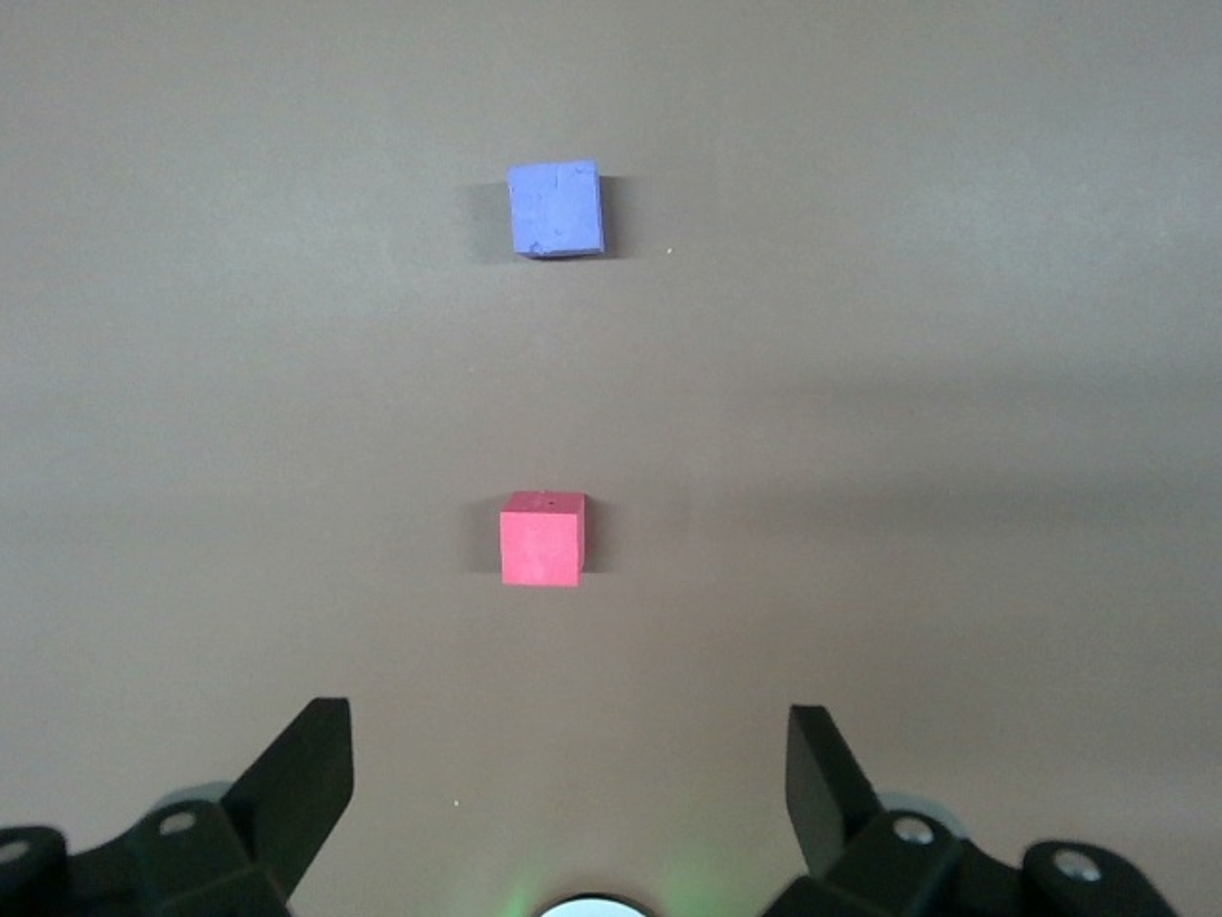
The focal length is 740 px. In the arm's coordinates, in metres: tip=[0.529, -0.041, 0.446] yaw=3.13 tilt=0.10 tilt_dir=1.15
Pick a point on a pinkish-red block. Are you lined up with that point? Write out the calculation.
Pinkish-red block: pixel (541, 520)
Spot straight below the gripper: (626, 444)
Gap right in the image ≈ -0.063 m
Gap up in the image ≈ -0.049 m
Image right, in the arm's axes = (cos(yaw), sin(yaw)) = (cos(3.13), sin(3.13)) = (-1.000, 0.012)
Image up, in the arm's axes = (-sin(yaw), cos(yaw)) = (-0.012, -1.000)
Move = gap right × image right + gap up × image up = -0.063 × (-1.000, 0.012) + (-0.049) × (-0.012, -1.000) = (0.064, 0.048) m
Goal = tip + move = (0.529, -0.041) + (0.064, 0.048) = (0.593, 0.007) m
Distance to move = √(0.064² + 0.048²) = 0.080 m
Lined up (within 0.02 m)? 0.080 ≥ 0.02, so no
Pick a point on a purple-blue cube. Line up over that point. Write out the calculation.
Purple-blue cube: pixel (554, 195)
Spot straight below the gripper: (626, 444)
Gap right in the image ≈ -0.044 m
Gap up in the image ≈ 0.185 m
Image right, in the arm's axes = (cos(yaw), sin(yaw)) = (cos(3.13), sin(3.13)) = (-1.000, 0.012)
Image up, in the arm's axes = (-sin(yaw), cos(yaw)) = (-0.012, -1.000)
Move = gap right × image right + gap up × image up = -0.044 × (-1.000, 0.012) + 0.185 × (-0.012, -1.000) = (0.042, -0.186) m
Goal = tip + move = (0.529, -0.041) + (0.042, -0.186) = (0.571, -0.227) m
Distance to move = √(0.042² + (-0.186)²) = 0.191 m
Lined up before moving (within 0.02 m)? 0.191 ≥ 0.02, so no
